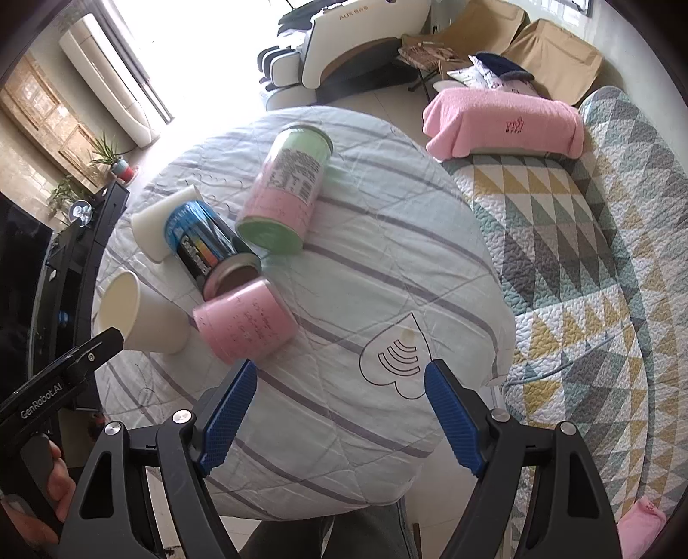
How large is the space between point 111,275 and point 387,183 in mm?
424

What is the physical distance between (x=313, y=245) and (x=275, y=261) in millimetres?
41

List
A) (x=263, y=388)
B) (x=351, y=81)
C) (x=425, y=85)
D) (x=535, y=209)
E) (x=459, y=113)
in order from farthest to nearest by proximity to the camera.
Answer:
(x=351, y=81) > (x=425, y=85) > (x=535, y=209) > (x=459, y=113) > (x=263, y=388)

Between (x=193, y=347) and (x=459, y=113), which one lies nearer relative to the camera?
(x=193, y=347)

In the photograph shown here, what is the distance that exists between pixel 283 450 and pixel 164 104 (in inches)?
117.35

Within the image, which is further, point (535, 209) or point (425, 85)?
point (425, 85)

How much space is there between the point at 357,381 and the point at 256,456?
4.61 inches

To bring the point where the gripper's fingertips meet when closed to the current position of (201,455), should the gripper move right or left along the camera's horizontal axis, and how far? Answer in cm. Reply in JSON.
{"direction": "left", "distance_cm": 4.2}

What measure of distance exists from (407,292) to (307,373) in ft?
0.37

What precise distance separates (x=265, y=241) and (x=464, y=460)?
0.752 feet

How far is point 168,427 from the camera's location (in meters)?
0.07

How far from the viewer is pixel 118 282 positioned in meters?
0.19

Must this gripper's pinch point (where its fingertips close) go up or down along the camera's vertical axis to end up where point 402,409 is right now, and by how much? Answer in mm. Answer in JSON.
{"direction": "down", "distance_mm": 57}

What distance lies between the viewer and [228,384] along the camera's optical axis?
0.301 feet

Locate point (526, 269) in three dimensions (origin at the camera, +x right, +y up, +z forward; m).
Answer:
(0.485, 0.066, 0.560)

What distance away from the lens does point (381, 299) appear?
0.23m

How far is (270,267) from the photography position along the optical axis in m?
0.26

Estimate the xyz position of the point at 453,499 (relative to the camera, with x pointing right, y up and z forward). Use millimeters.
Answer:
(398, -714, 655)

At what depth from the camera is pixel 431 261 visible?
23.7 cm

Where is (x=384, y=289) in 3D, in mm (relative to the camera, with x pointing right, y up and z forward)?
(40, 5, 235)

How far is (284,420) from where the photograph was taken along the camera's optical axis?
209 mm

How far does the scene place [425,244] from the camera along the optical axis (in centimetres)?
24.3

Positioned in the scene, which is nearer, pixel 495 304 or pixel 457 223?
pixel 495 304

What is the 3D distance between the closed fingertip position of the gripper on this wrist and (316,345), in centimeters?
10.1

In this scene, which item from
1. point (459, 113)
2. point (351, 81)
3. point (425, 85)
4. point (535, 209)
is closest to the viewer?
point (459, 113)

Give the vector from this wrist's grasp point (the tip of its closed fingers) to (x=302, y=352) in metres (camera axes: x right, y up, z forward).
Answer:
(-0.033, -0.014, 0.098)

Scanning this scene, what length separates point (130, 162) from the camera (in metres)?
1.72
